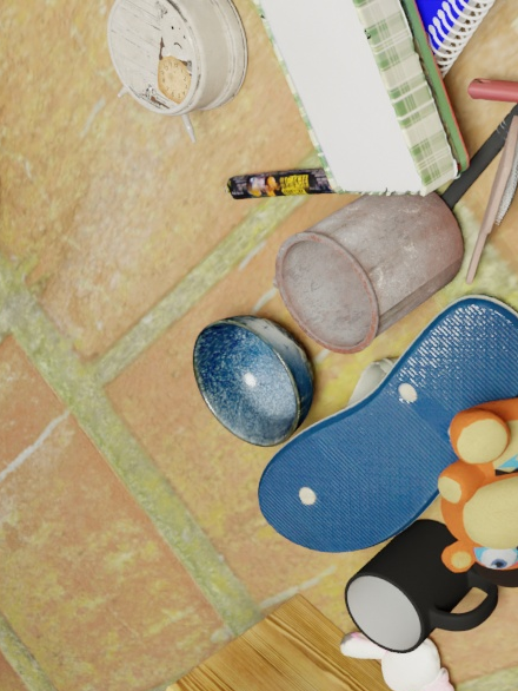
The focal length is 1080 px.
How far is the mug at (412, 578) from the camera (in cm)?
89.5
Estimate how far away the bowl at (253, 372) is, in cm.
90.7
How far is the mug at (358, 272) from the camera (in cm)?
76.6
